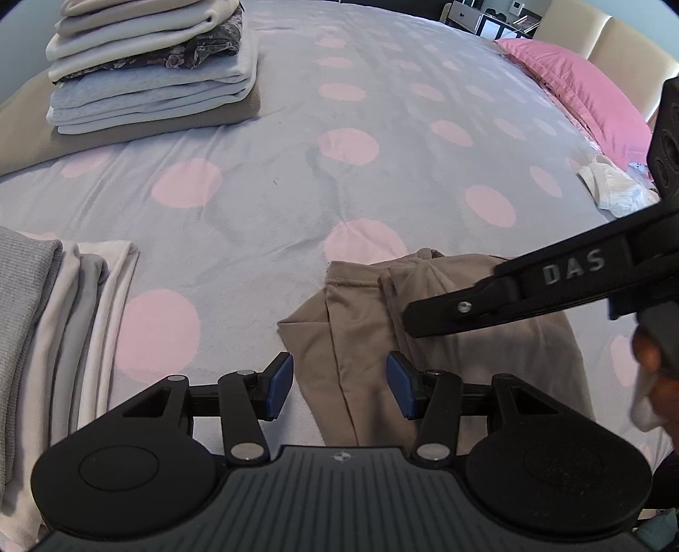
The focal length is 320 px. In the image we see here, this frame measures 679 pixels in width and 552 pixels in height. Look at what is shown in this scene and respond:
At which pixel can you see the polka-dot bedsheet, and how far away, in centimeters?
(271, 187), 28.2 centimeters

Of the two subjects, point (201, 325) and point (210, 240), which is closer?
point (201, 325)

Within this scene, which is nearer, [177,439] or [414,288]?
[177,439]

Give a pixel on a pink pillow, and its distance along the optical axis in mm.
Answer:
[581,98], 674 mm

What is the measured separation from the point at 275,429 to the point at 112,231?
21.9 cm

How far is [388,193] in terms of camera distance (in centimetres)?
30.8

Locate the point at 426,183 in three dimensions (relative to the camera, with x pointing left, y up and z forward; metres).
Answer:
(-0.091, 0.115, 0.330)

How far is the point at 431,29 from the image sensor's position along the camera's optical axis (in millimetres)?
899

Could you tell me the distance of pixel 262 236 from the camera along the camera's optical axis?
25.3 centimetres

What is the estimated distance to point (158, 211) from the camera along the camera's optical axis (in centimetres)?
24.5

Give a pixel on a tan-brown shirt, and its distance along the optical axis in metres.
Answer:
(365,323), 0.210 metres

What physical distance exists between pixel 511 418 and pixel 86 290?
0.811ft

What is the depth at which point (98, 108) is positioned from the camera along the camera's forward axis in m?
0.234

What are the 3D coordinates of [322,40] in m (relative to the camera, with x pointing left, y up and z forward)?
(0.048, 0.549, 0.554)

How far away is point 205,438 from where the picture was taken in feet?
0.546

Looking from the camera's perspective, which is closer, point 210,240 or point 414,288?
point 414,288

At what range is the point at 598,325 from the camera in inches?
11.14

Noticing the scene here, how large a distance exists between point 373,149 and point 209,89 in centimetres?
20.1

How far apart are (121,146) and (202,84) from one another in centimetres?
12.3

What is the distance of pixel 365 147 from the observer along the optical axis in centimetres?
34.2
